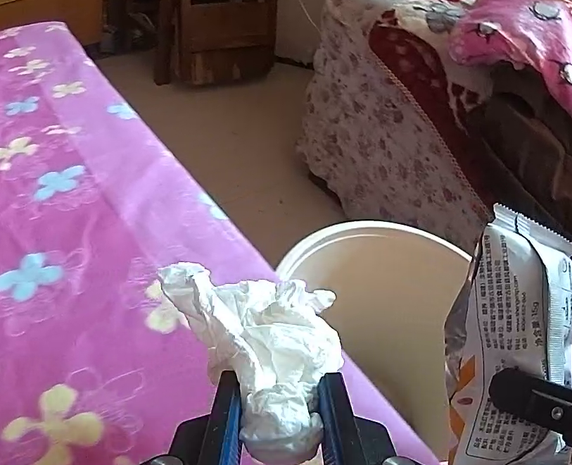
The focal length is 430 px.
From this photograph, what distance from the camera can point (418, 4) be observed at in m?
0.692

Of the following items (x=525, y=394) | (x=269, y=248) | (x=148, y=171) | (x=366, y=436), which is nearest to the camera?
(x=366, y=436)

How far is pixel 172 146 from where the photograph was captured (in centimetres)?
112.9

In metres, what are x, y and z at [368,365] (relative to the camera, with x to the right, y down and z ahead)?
(0.117, 0.186, 0.586)

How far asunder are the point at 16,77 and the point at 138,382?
41.9 centimetres

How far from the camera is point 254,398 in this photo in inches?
4.27

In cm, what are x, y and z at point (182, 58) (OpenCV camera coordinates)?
(-32.5, -56.4, 128.6)

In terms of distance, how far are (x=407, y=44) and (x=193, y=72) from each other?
85.1cm

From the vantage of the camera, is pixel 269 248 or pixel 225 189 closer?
pixel 269 248

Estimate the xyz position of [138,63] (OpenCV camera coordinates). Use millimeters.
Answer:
(-554, -655, 1503)

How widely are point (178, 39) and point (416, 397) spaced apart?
47.51 inches

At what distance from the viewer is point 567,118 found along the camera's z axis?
538 millimetres

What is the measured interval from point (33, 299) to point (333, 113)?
81.4cm

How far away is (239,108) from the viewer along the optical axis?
133.7cm

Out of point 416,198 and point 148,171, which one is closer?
point 148,171

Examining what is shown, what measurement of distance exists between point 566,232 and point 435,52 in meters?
0.354

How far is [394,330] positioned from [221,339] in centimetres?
44.3

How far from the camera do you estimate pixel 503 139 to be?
21.81 inches

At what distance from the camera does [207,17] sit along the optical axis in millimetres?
1235

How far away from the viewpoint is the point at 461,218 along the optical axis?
703mm

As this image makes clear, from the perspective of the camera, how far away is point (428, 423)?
508 millimetres

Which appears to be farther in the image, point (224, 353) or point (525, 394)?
point (525, 394)

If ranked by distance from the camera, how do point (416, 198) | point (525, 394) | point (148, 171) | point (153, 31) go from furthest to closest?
1. point (153, 31)
2. point (416, 198)
3. point (148, 171)
4. point (525, 394)
